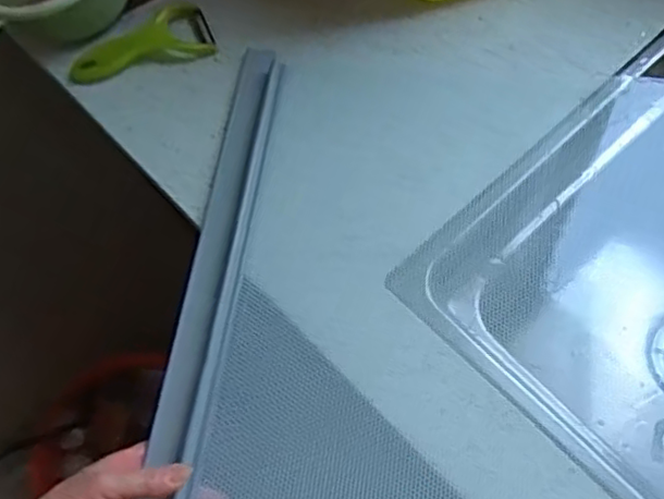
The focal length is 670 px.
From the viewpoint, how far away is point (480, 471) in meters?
0.46

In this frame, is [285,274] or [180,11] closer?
[285,274]

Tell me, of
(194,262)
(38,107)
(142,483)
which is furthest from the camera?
(38,107)

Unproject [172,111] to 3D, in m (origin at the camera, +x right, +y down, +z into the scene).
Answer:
(-0.138, -0.122, 0.641)

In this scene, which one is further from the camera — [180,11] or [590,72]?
[180,11]

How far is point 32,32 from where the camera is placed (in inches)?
26.41

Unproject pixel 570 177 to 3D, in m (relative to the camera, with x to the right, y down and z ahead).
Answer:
(0.223, -0.068, 0.597)

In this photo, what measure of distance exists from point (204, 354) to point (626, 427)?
1.521 ft

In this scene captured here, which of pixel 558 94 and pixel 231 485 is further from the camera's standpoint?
pixel 558 94

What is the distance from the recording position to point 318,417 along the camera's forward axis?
1.639ft

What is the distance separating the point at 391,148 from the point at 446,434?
25.4 cm

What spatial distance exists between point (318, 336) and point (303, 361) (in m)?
0.02

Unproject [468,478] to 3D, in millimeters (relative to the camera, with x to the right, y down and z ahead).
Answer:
(99, 166, 465)

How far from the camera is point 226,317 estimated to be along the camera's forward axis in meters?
0.52

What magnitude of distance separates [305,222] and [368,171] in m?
0.07

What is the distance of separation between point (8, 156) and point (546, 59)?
70.9 centimetres

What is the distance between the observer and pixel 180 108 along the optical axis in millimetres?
640

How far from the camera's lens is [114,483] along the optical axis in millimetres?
443

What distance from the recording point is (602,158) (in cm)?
61.4

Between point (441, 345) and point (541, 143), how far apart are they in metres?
0.20

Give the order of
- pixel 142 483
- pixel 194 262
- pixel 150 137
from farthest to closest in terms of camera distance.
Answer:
pixel 150 137 → pixel 194 262 → pixel 142 483

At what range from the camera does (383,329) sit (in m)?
0.52

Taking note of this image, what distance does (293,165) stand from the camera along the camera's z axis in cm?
58.2
